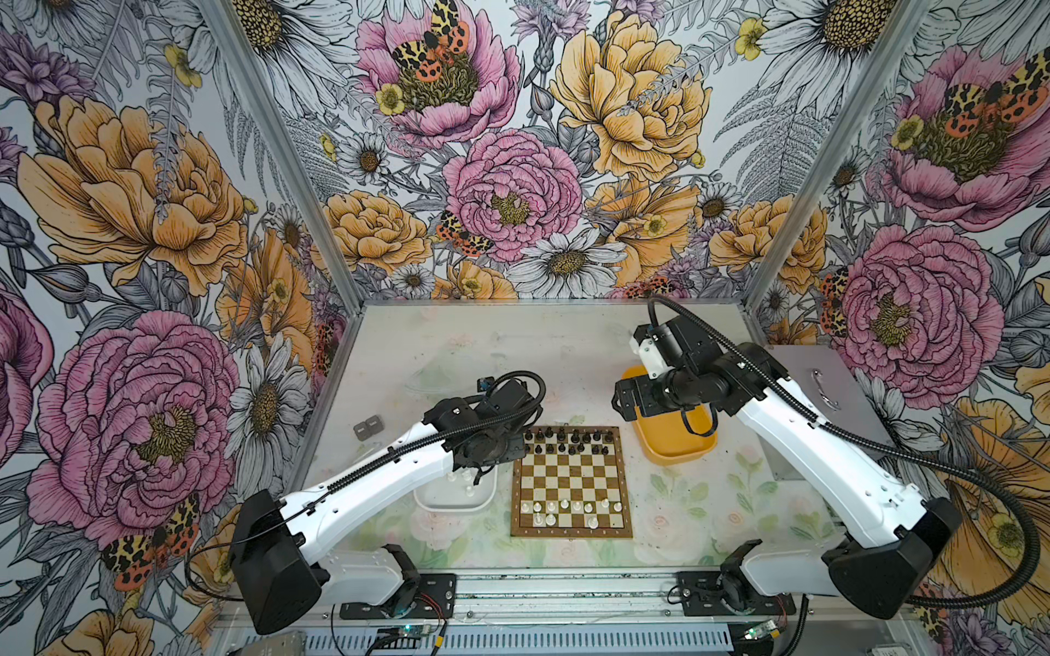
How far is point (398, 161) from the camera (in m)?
0.960
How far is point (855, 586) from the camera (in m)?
0.445
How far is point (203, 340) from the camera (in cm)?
70.8
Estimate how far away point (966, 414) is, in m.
0.659
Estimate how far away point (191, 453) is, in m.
0.678
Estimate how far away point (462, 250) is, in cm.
114.7
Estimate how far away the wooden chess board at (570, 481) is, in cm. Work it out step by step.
True size ≈ 23.7 cm
Edges: (514, 481), (626, 481)
Apparent size = 626 - 514 = 112 px
Focal length ≈ 420 px
Distance from the camera = focal length × true size / apparent size = 420 × 23.7 / 112 = 88.9 cm
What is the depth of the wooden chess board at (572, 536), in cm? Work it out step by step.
True size ≈ 23.4 cm
Edges: (512, 537), (631, 536)
Apparent size = √((631 - 512)² + (537 - 536)²) = 119 px
Distance from the camera = focal length × true size / apparent size = 420 × 23.4 / 119 = 82.6 cm
